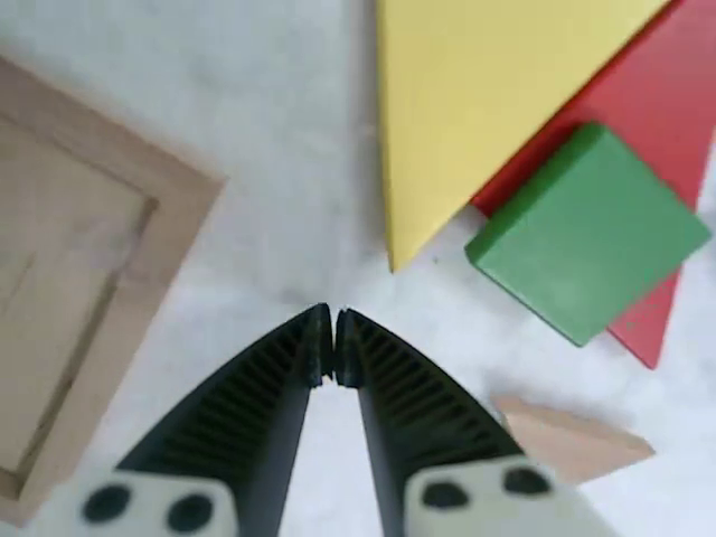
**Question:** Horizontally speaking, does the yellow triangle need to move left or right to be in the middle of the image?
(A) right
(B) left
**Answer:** (B)

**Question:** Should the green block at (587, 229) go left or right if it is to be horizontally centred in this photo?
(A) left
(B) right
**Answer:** (A)

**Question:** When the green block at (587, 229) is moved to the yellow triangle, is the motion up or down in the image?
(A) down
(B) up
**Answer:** (B)

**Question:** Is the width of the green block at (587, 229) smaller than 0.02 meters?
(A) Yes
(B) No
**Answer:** (B)

